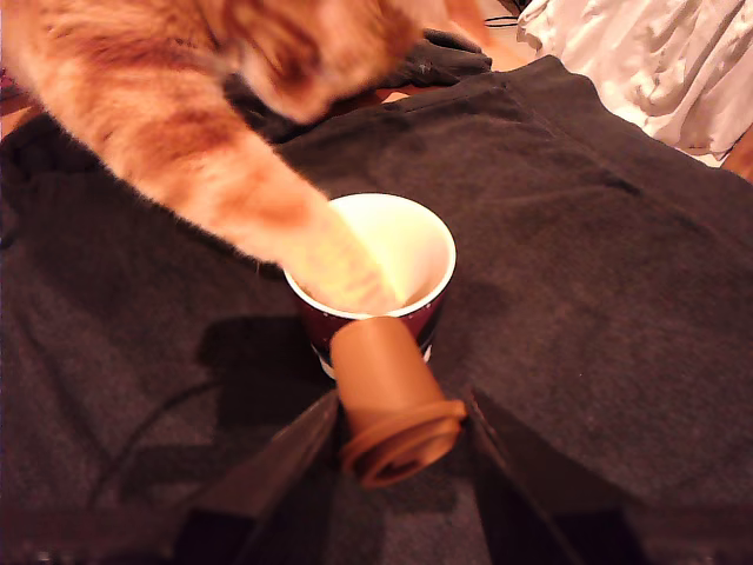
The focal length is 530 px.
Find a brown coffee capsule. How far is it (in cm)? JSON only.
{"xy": [404, 423], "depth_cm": 10.8}
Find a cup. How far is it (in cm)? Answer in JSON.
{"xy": [404, 234], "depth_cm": 28.0}
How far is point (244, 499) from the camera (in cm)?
7.9
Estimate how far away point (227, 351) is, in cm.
30.4
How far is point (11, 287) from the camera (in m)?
0.324
